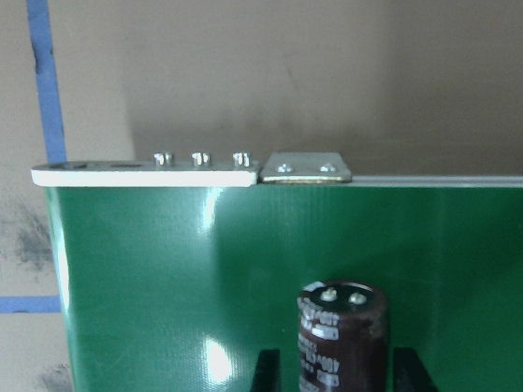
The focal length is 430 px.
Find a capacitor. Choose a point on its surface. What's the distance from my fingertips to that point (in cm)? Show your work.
Where the fingertips would meet: pixel (335, 374), depth ≈ 16.0 cm
Capacitor: pixel (343, 326), depth ≈ 13.5 cm
Ahead = object depth - fingertip depth = 13.5 - 16.0 = -2.5 cm
Right of the fingertips ≈ 0.1 cm
Down from the fingertips ≈ -2.4 cm
Total distance = √(ahead² + right² + down²) = √((-2.5)² + 0.1² + (-2.4)²) = 3.5 cm
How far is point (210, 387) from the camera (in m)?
0.18
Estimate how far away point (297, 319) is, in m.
0.17
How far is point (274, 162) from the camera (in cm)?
18.8
